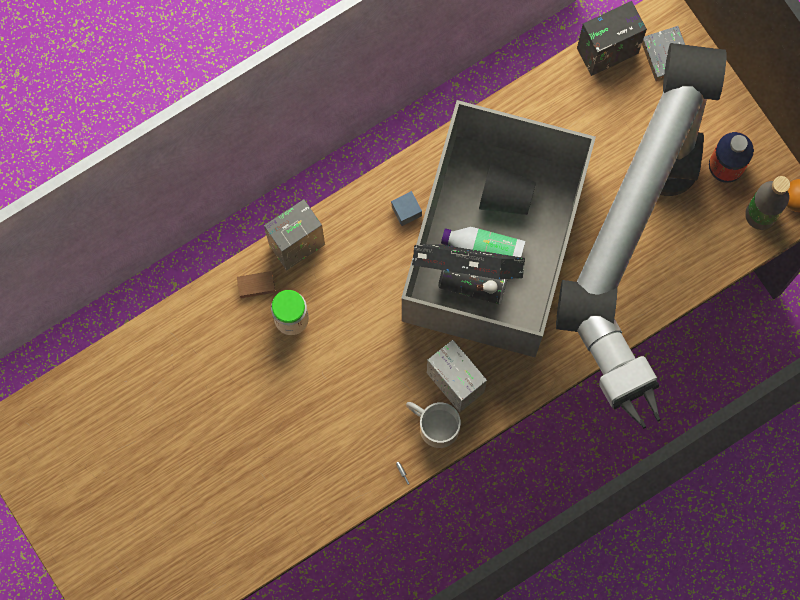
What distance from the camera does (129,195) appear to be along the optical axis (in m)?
4.350

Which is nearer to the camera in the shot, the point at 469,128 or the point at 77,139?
the point at 469,128

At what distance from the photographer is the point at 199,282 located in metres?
4.136

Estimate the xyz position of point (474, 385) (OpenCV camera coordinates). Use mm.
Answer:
(134, 154, 3950)

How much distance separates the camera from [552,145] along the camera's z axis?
13.360ft

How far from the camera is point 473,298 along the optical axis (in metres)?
4.126

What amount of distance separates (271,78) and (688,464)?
3.660 ft

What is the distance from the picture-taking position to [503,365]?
13.465ft

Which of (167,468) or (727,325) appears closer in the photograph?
(167,468)

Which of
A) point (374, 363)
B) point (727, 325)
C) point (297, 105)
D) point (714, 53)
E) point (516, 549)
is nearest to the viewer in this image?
point (516, 549)

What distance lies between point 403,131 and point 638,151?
1178 mm

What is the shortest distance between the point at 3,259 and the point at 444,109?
3.934ft

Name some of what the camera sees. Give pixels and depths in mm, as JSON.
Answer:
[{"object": "block", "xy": [406, 208], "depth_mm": 4120}]

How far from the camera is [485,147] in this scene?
13.728ft

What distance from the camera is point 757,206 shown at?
403.9 cm

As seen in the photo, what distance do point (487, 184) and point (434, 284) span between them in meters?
0.216

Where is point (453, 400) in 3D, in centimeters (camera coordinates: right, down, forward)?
(9.8, 18.5, 404.0)

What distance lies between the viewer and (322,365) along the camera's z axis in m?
4.105
